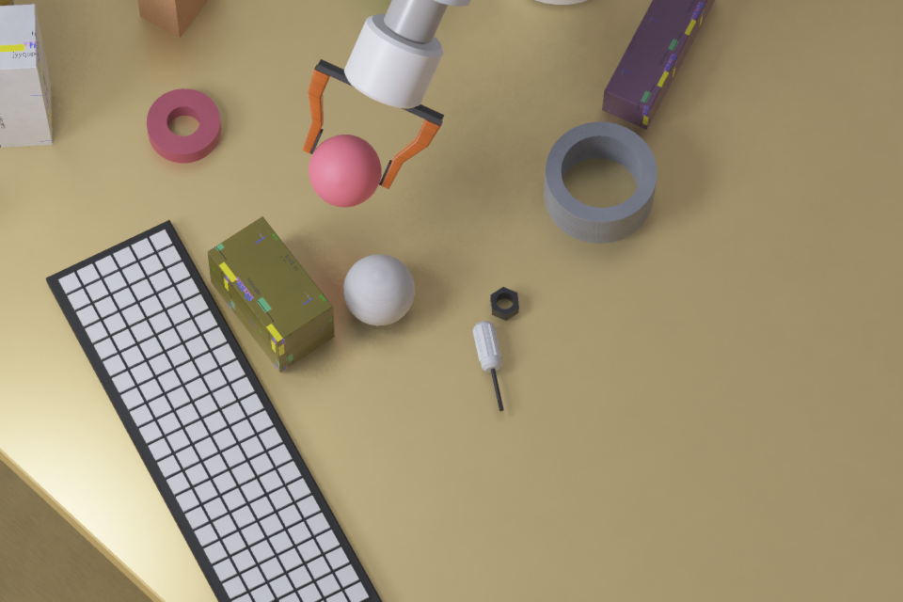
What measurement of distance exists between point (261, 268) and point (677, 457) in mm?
423

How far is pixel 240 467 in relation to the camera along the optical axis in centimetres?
325.0

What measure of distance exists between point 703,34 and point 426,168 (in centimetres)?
30.7

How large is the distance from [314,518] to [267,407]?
0.119 meters

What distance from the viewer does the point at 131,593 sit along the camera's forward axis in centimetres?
418.0

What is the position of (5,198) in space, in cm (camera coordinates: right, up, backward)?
(-42.6, 9.8, -337.8)

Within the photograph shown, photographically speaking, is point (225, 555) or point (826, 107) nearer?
point (225, 555)

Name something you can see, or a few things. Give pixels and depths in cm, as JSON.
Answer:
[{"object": "keyboard", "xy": [206, 426], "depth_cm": 326.9}, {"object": "box", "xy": [271, 293], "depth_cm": 326.3}]

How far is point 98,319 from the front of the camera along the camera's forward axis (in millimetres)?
3309

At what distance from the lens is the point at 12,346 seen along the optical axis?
10.877 feet

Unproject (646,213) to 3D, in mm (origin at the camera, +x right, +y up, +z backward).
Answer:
(185, 83, -3363)

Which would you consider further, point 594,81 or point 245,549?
point 594,81

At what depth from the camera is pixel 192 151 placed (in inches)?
133.04

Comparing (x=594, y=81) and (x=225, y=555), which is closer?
(x=225, y=555)

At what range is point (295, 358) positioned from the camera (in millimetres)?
3304

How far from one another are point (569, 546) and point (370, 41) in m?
0.496

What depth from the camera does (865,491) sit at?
10.714 ft

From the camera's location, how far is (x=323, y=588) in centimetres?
320.3
